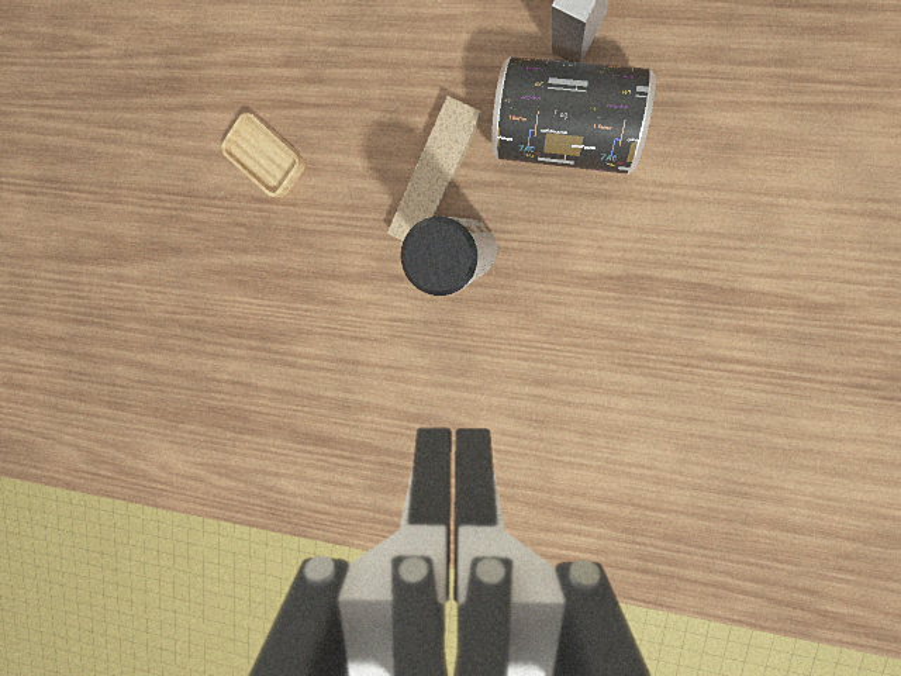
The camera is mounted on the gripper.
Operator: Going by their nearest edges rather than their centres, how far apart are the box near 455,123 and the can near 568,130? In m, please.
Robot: 0.017
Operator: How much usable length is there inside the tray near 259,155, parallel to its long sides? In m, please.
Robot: 0.064
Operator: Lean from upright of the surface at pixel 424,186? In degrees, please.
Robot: 90
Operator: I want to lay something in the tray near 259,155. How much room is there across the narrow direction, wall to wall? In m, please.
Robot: 0.040
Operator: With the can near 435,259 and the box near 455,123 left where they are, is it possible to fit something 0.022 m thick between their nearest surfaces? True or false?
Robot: False
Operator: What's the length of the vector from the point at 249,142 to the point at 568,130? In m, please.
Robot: 0.297
